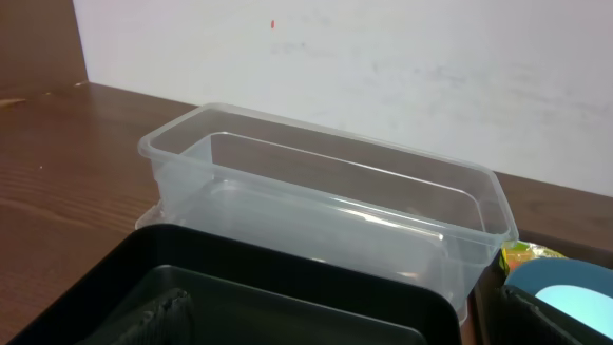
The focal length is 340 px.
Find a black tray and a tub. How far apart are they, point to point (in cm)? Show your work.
Black tray: at (297, 311), depth ≈ 28.7 cm
Tub: at (328, 216), depth ≈ 27.3 cm
Difference in the image plane ≈ 8.6 cm
Depth difference = 28.7 - 27.3 = 1.4 cm
Distance = sqrt(difference in the image plane^2 + depth difference^2) = sqrt(8.6^2 + 1.4^2) = 8.7 cm
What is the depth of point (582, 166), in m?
0.586
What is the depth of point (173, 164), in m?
0.278
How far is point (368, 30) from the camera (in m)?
0.535
